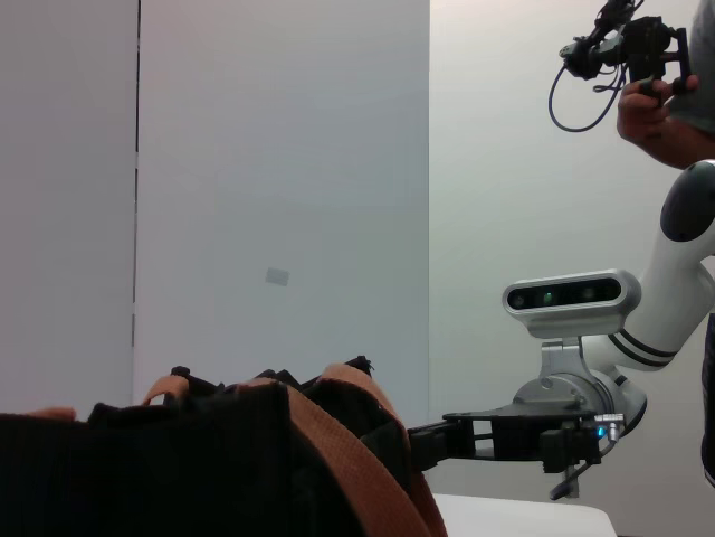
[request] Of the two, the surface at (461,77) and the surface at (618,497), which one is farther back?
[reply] The surface at (461,77)
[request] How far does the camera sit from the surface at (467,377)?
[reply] 2.1 meters
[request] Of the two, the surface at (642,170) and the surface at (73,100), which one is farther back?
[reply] The surface at (642,170)
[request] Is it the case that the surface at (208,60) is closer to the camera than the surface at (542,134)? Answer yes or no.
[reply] Yes
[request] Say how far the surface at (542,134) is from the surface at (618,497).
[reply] 1.0 meters
